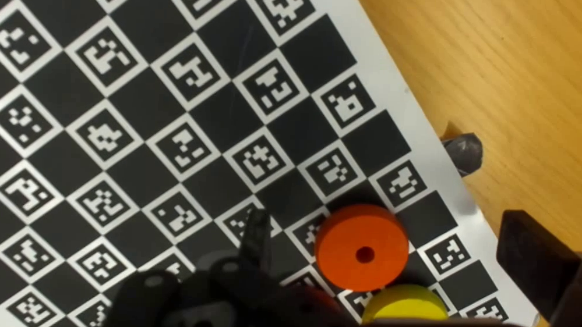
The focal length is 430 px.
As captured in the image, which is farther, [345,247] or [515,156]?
[515,156]

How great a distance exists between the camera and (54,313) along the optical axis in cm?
18.7

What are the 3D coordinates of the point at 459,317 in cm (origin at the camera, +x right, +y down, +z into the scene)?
(7.7, 7.1, 19.2)

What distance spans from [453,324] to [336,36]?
0.10 meters

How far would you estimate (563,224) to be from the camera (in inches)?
7.90

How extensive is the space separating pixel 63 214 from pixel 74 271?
0.03 metres

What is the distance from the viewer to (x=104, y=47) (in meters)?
0.15

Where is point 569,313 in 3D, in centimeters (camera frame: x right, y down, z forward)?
(5.8, 3.2, 8.7)

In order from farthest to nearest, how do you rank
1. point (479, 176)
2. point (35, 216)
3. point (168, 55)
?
1. point (479, 176)
2. point (35, 216)
3. point (168, 55)

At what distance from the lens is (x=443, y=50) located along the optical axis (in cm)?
17.1

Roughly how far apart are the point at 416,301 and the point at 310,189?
0.07 meters

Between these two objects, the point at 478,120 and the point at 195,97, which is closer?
the point at 195,97

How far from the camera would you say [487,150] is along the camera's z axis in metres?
0.19

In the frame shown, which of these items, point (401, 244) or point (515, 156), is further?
point (515, 156)

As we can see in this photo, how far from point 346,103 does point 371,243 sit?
55 millimetres

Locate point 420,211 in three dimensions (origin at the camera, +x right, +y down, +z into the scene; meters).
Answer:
(0.053, 0.020, 0.172)

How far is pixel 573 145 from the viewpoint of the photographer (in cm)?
18.8

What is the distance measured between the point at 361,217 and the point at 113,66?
104 mm

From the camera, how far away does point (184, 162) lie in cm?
16.3

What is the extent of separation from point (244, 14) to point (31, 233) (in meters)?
0.12

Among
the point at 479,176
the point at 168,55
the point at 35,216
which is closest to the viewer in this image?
the point at 168,55

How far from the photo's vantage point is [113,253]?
177 millimetres

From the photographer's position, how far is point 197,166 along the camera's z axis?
0.536 ft
